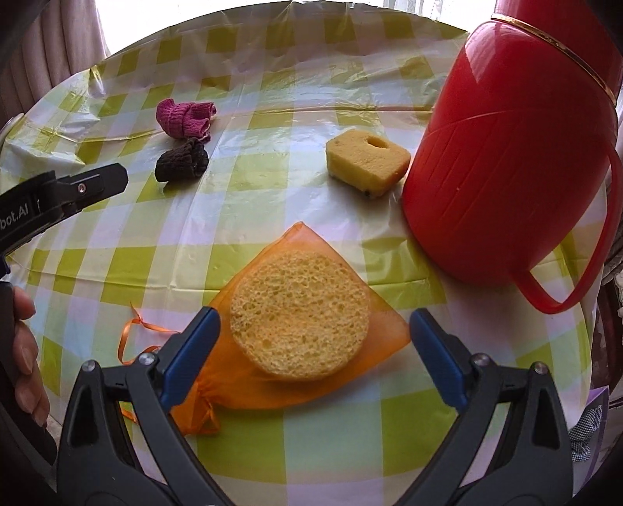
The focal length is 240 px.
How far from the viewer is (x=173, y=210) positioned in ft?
0.64

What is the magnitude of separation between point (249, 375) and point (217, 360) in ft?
0.06

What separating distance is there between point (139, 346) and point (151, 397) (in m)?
0.12

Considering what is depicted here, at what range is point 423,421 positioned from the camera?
0.340 feet

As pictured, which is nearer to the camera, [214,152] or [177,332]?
[177,332]

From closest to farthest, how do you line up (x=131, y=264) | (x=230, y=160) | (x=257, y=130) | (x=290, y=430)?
(x=290, y=430) → (x=131, y=264) → (x=230, y=160) → (x=257, y=130)

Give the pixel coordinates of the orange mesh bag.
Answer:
(241, 374)

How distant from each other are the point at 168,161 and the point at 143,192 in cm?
5.3

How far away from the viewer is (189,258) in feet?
0.54

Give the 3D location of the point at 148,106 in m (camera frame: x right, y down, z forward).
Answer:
(-0.298, -0.241, 0.297)

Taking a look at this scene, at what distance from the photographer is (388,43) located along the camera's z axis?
295 millimetres

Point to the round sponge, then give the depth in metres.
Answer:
(300, 315), 0.125 metres

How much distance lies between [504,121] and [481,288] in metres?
0.13

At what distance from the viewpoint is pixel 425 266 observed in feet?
0.53

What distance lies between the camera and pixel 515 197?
0.09 m

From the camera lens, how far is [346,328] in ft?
0.40

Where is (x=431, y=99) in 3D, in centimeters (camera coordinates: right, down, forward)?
(17.2, -21.1, 27.9)

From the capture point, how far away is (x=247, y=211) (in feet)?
0.63
